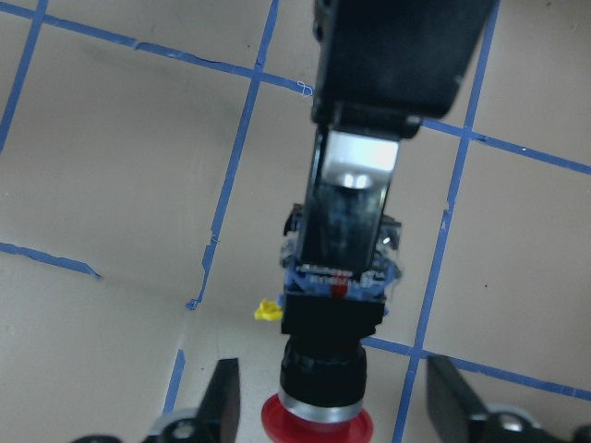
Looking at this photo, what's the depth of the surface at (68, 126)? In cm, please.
44.7 centimetres

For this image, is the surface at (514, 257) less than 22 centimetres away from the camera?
nope

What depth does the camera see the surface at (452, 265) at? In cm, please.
46.3 centimetres

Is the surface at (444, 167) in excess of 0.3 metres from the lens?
yep

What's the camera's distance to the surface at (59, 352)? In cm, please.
43.2 centimetres

